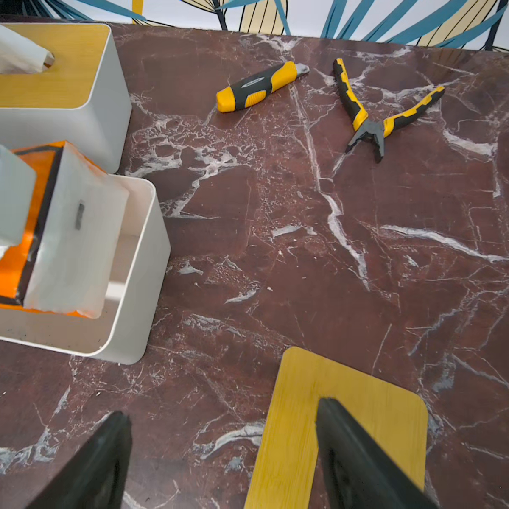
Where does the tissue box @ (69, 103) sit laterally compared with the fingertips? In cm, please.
left by 14.5 cm

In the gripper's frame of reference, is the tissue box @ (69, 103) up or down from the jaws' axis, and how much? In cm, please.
up by 8.3 cm

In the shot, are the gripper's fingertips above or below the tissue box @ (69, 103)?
below

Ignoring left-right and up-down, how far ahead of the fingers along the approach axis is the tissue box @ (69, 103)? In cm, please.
23.3 cm

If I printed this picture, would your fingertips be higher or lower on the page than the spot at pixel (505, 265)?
lower

